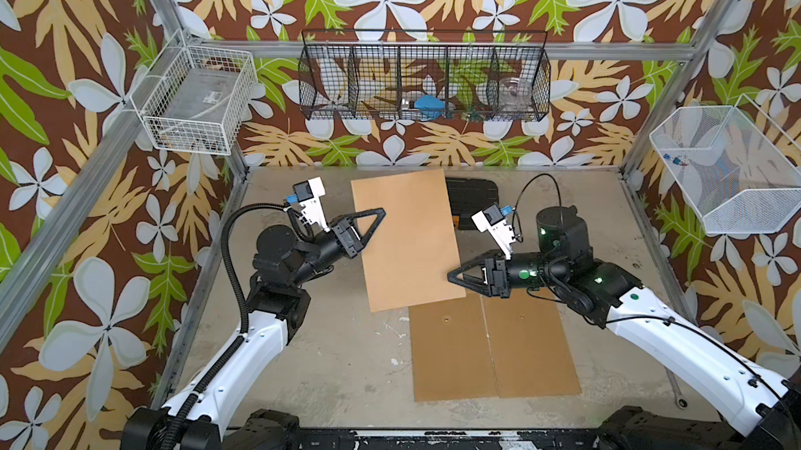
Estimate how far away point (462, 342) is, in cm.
89.5
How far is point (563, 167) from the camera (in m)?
1.267
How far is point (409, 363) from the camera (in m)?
0.871
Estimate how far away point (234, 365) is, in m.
0.493
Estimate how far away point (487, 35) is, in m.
0.936
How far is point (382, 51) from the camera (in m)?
0.939
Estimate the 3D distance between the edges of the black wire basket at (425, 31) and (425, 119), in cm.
21.0
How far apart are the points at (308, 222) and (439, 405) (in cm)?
46.3
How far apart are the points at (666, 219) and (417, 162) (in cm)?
71.6
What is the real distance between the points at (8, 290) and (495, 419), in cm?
80.4
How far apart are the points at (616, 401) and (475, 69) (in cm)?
78.9
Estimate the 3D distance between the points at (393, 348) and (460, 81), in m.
0.657
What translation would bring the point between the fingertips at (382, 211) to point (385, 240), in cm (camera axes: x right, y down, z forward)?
0.5, 5.2, 0.2
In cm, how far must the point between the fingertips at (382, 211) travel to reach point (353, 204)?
5.4
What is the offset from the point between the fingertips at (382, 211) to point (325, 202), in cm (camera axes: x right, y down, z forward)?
-9.3, -1.6, -4.4
